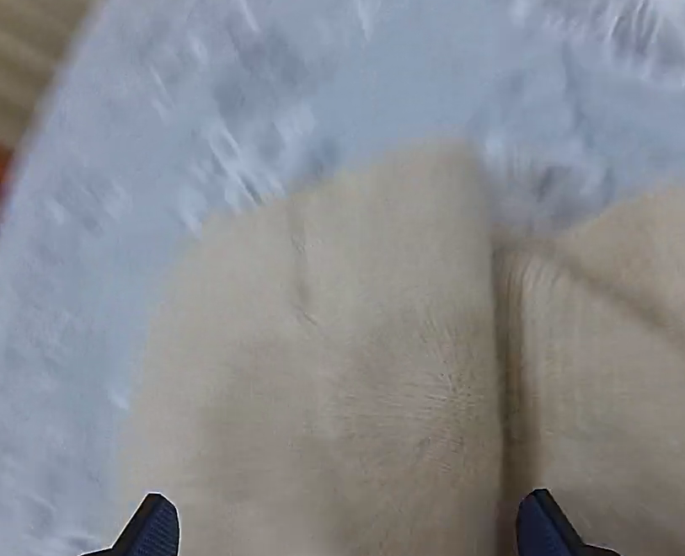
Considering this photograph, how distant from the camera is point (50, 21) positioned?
58.75 inches

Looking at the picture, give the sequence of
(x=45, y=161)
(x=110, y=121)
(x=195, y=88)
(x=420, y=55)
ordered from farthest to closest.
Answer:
(x=45, y=161), (x=110, y=121), (x=195, y=88), (x=420, y=55)

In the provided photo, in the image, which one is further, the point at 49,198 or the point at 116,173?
the point at 49,198

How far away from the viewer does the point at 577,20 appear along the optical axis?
217 millimetres

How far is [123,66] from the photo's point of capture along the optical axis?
1.933 feet

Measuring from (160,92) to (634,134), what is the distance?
17.06 inches

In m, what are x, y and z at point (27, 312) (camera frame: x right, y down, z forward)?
(-0.344, 0.025, 0.495)

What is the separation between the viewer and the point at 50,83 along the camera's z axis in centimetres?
150.2

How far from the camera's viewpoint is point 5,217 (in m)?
0.71

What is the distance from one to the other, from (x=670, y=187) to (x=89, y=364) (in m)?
0.39

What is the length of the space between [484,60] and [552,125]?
0.06 metres

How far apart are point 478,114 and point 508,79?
2.4 cm

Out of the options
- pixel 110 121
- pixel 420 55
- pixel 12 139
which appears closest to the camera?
pixel 420 55

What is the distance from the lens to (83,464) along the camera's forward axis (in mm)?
330

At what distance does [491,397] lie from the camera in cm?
15.1

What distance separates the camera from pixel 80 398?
1.180 feet

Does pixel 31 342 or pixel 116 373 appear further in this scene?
pixel 31 342

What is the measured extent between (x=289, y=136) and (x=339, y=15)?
0.351ft

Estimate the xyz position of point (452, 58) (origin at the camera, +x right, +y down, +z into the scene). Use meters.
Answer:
(0.057, -0.118, 0.255)

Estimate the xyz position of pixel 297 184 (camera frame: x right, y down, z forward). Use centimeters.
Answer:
(-2.5, -5.2, 28.8)

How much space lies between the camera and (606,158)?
0.19 m

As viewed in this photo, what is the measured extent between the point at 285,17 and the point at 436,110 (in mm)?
208

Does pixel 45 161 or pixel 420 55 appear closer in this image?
pixel 420 55
